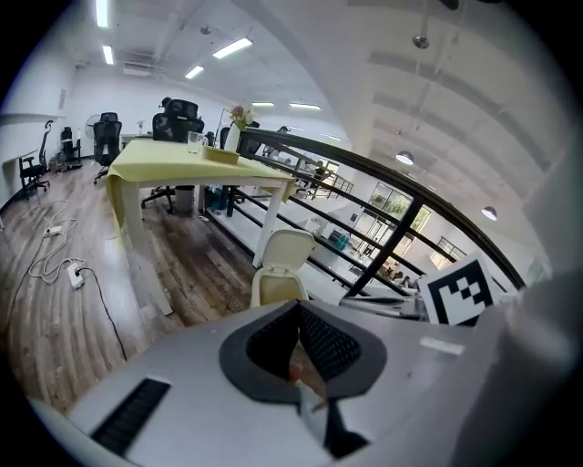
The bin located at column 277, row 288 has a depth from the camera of 673 millimeters.
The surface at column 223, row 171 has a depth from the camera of 422 millimeters.
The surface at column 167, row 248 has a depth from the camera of 877 millimeters.
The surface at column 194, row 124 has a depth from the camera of 966 millimeters.
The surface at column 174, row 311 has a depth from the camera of 567 millimeters.
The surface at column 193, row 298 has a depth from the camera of 685 millimeters.
